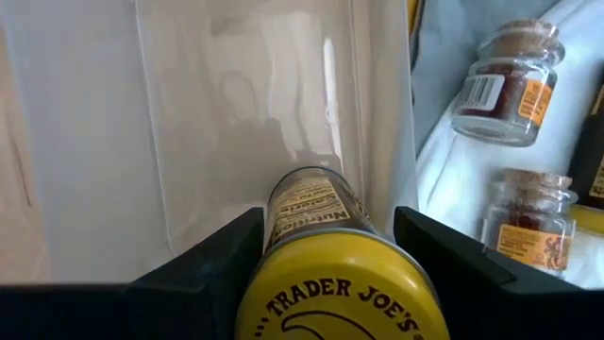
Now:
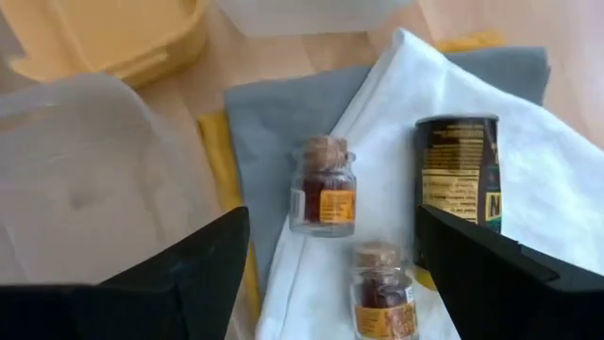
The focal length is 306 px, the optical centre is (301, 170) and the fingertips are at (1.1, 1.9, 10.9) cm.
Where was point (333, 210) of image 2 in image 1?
[533, 104]
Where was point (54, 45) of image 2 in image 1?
out of view
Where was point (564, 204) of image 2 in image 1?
out of view
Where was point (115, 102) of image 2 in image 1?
out of view
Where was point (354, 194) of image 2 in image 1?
[550, 98]
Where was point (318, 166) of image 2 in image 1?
[518, 54]
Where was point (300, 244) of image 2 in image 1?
[449, 146]
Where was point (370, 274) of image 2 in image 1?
[526, 192]
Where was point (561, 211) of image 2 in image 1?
out of view
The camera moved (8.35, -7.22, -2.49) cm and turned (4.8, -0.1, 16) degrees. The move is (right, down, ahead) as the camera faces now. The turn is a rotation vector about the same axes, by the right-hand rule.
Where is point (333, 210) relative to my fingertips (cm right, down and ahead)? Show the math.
In image 1: (533, 104)
Lens distortion: small
Without the rotation = (533, 104) rotated by (-4.8, 0.1, -16) degrees = (505, 70)
Parallax in x = 505 - 333 = 172 px
Pixels from centre = 505 - 301 = 204 px
Depth = (focal length × move right - pixels from centre × move ahead) / parallax = (306 × 8.35 - 204 × (-2.49)) / 172 = (2555.1 - (-507.96)) / 172 = 3063.06 / 172 = 17.8 cm
Right of the camera = (x - centre x) × depth / focal length = (333 - 301) × 17.8 / 306 = 1.9 cm
Down from the camera = (y - centre y) × depth / focal length = (210 - 170) × 17.8 / 306 = 2.3 cm
From the fingertips = (right, down, depth) - fingertips = (1.9, 2.3, 17.8) - (1.1, 1.9, 10.9) = (0.8, 0.4, 6.9) cm
Would closing now pinch that exact spot? no
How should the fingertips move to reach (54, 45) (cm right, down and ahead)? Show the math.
In image 1: out of view, so can't triangulate
Depth ≈ 18.4 cm
Right of the camera ≈ -15.1 cm
Down from the camera ≈ -7.6 cm
From the fingertips = (right, down, depth) - fingertips = (-15.1, -7.6, 18.4) - (1.1, 1.9, 10.9) = (-16.2, -9.5, 7.5) cm
Would closing now pinch that exact spot? no
